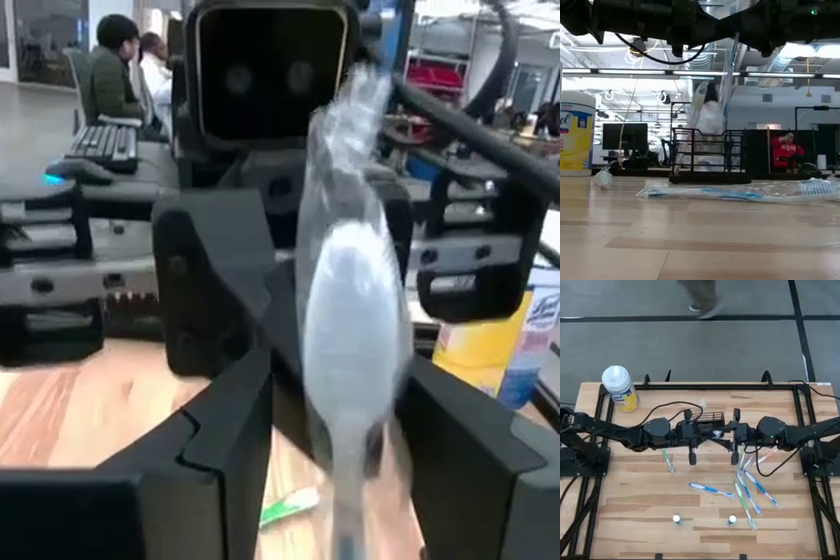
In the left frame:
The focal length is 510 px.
Input: What distance is the plastic-wrapped toothbrush located at (350,335) from the robot's fingertips (centimetres)?
Output: 2.5 centimeters
